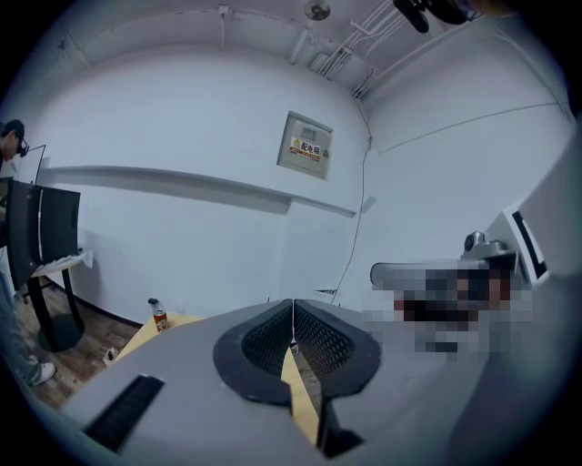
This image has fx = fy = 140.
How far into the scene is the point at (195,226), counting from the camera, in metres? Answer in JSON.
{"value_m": 0.929}
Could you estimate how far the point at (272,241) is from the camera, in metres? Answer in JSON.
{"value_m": 1.150}
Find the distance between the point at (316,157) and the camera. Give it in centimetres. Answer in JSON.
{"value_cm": 113.8}
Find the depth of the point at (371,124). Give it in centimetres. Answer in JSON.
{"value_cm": 124.6}
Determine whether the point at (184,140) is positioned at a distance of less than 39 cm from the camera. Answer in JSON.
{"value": false}
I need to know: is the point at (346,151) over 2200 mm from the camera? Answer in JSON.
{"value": false}
